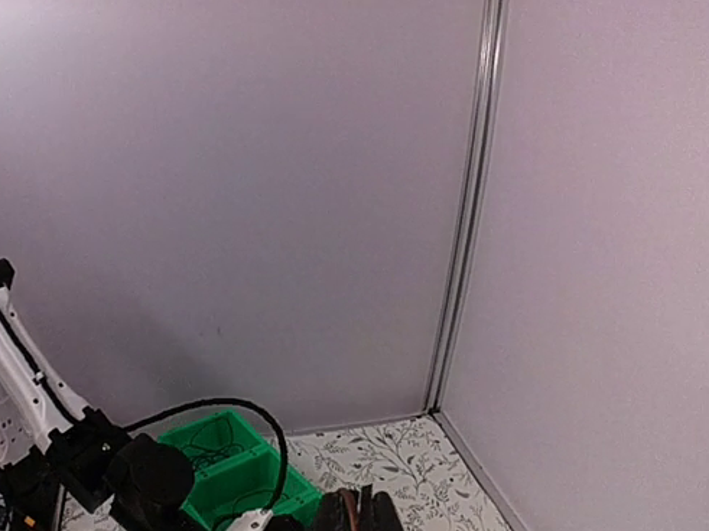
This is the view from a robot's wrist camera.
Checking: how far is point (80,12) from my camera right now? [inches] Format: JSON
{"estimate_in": 22.5}
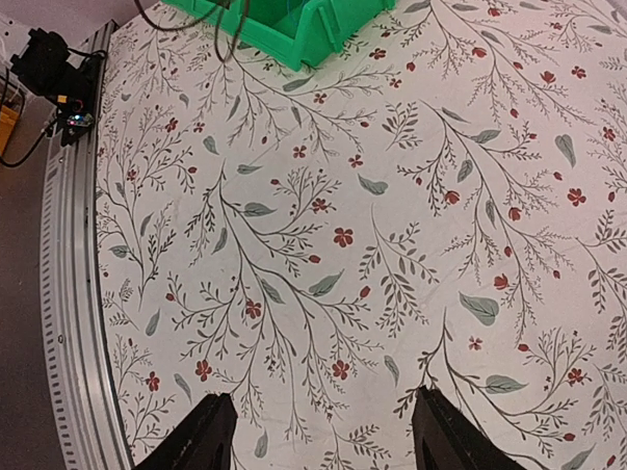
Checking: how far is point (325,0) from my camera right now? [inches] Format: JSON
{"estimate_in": 10.8}
